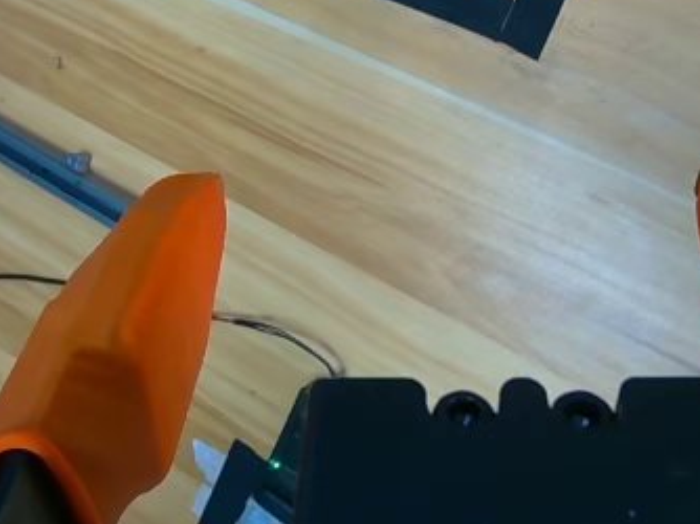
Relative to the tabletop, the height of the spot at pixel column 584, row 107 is 0.0 centimeters.
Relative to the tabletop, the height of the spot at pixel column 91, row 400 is 27.2 centimeters.
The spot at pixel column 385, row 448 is 27.6 centimeters above the tabletop.
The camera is 34.6 centimeters above the tabletop.
